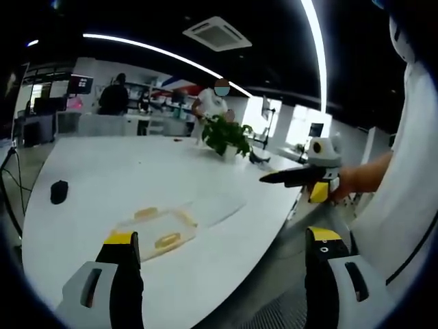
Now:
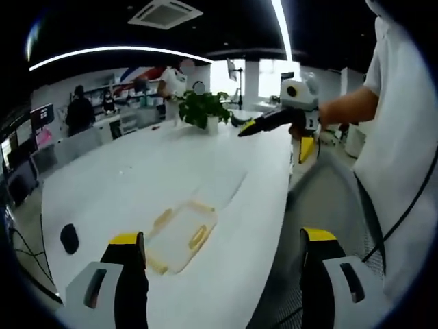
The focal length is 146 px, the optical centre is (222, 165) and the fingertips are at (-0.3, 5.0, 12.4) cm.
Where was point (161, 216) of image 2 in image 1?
[145, 210]
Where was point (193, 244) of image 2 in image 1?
[160, 244]
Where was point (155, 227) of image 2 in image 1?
[136, 218]
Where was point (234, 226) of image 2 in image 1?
[209, 246]
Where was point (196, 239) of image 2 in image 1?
[164, 241]
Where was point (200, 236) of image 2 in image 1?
[170, 240]
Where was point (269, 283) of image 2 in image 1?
[226, 305]
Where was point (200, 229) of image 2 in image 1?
[172, 235]
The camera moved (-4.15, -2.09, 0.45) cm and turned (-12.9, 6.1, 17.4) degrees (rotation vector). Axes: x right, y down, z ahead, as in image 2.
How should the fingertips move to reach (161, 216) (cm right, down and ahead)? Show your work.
Same point in image 1: (145, 210)
Lens distortion: too large to triangulate
Depth ~ 28.6 cm
Right of the camera ~ -13.3 cm
Down from the camera ~ 11.2 cm
From the fingertips = (right, down, depth) - fingertips = (-13.3, 11.2, 28.6) - (-0.3, 5.0, 12.4) = (-13.0, 6.2, 16.2) cm
Between the fingers? no
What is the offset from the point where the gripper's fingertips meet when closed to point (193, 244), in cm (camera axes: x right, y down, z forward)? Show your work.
Same point in image 1: (160, 244)
Lens distortion: significant, but it mostly cancels in the depth
Corrected for the turn = (160, 244) rotated by (12.9, -6.1, -17.4) degrees = (169, 224)
Shift in x = 169 - 193 = -24 px
Pixels from centre = 169 - 222 = -53 px
Depth = (focal length * move right - pixels from centre * move ahead) / shift = (146 * (-4.15) - (-53) * 0.45) / (-24) = (-605.9 - (-23.85)) / (-24) = -582.05 / (-24) = 24.3 cm
Right of the camera ~ -5.5 cm
Down from the camera ~ 15.0 cm
From the fingertips = (right, down, depth) - fingertips = (-5.5, 15.0, 24.3) - (-0.3, 5.0, 12.4) = (-5.2, 10.0, 11.9) cm
Between the fingers? no
